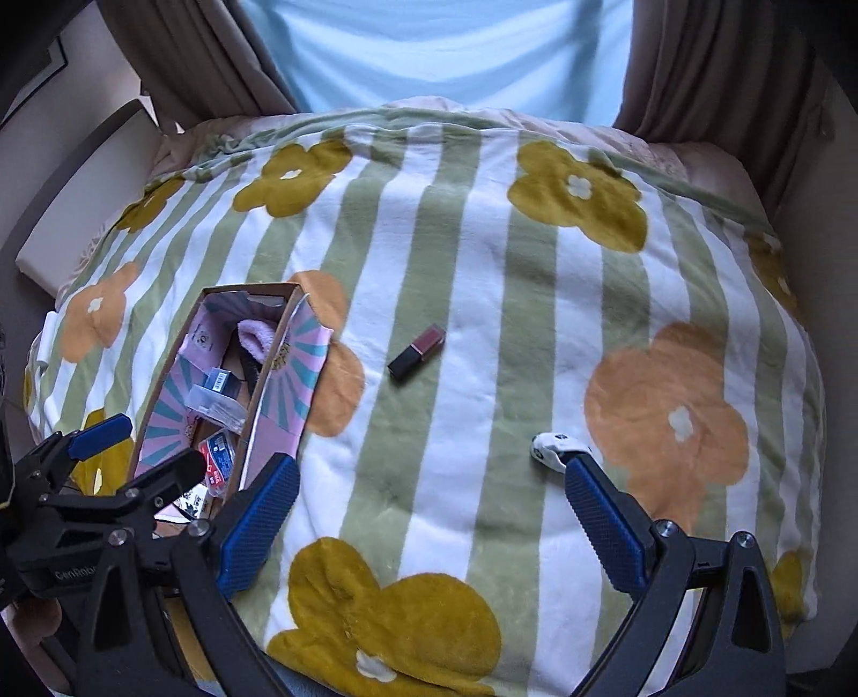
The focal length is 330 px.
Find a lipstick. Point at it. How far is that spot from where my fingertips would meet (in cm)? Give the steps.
Where the fingertips would meet: at (432, 458), depth ≈ 12.9 cm
Lipstick: at (418, 351), depth ≈ 37.5 cm
Forward = object depth - fingertip depth = 37.5 - 12.9 = 24.6 cm
Right of the fingertips ≈ -1.3 cm
Down from the fingertips ≈ -5.4 cm
Straight-line distance = √(forward² + right² + down²) = √(24.6² + (-1.3)² + (-5.4)²) = 25.2 cm
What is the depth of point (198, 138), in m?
0.629
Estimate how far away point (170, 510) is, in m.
0.269
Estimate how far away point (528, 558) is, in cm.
27.5
